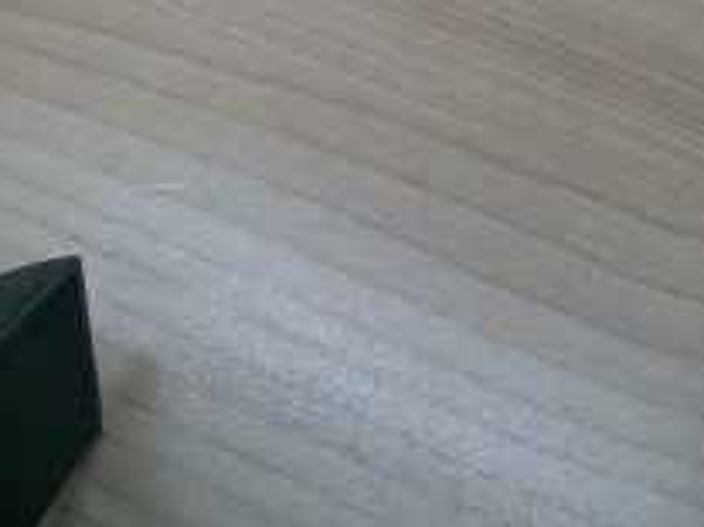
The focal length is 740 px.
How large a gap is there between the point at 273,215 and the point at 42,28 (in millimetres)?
57

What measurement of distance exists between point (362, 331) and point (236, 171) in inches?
1.31

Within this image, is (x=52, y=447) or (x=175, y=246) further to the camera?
(x=175, y=246)

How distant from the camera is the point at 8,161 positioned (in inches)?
4.74

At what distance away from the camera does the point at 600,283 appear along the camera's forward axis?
108 mm

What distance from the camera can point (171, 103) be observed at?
12.3 centimetres

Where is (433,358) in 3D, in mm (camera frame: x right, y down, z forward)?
(12, 13, 105)

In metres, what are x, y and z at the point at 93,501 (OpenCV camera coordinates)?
(-0.033, 0.031, 0.099)

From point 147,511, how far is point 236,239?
1.57 inches

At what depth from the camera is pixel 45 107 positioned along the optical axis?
124mm

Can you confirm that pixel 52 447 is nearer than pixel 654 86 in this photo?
Yes

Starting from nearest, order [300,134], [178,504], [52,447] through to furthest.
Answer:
[52,447], [178,504], [300,134]

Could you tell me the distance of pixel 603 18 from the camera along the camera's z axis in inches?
4.98

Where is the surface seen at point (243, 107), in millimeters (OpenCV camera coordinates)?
(-18, -26, 122)

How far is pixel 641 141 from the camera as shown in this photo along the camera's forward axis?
11.7cm

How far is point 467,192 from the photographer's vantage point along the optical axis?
0.115m

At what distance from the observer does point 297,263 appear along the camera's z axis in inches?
4.39

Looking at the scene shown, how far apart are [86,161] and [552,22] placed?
82mm

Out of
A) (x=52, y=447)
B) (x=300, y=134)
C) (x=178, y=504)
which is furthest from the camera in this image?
(x=300, y=134)

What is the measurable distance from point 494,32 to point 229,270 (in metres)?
0.061

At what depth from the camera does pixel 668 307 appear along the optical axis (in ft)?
0.348

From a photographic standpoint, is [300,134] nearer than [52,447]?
No
